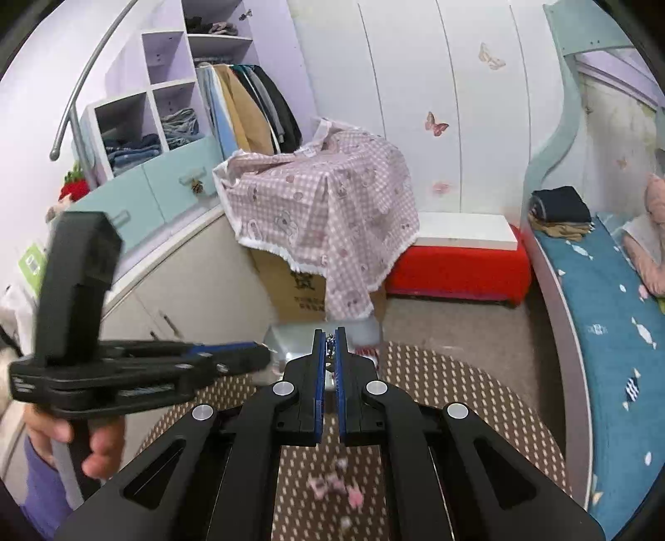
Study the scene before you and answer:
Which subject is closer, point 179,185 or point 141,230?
point 141,230

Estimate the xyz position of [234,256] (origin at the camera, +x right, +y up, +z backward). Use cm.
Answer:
(-37.2, 8.0, -97.4)

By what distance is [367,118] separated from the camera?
1171mm

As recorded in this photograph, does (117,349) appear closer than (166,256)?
Yes

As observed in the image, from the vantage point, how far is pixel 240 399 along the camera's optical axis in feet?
1.034

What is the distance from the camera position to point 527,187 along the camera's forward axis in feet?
3.282

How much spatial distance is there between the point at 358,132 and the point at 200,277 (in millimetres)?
946

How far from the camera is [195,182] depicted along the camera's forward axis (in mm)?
848

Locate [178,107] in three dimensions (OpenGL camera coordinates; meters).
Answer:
(-0.667, 0.760, -0.818)

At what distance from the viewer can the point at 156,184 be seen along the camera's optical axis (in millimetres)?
706

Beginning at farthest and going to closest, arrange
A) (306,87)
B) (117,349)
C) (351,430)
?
(306,87), (117,349), (351,430)

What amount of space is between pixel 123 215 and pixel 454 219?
147.4cm

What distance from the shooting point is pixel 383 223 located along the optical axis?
39.45 inches

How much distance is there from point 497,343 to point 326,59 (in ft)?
5.524

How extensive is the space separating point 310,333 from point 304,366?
0.228 meters

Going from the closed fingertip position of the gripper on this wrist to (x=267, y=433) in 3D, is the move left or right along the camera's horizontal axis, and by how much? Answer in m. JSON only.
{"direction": "left", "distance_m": 0.017}

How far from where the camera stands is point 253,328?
1.101 meters

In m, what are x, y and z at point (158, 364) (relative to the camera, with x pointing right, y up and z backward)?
(-0.081, -0.042, -0.098)

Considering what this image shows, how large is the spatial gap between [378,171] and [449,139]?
0.512m

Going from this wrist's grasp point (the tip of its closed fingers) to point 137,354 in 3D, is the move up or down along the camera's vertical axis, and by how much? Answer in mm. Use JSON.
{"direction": "down", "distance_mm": 19}

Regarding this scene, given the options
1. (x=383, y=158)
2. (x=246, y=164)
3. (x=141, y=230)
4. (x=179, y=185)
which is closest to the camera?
(x=141, y=230)

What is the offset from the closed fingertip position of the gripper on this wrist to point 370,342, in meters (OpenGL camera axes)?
(0.046, -0.036, -0.147)

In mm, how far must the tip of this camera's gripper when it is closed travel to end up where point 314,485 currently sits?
197

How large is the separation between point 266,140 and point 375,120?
58.1cm

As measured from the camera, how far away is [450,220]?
1.238 meters

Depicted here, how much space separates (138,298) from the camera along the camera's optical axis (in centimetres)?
61.0

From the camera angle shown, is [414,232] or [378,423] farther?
[414,232]
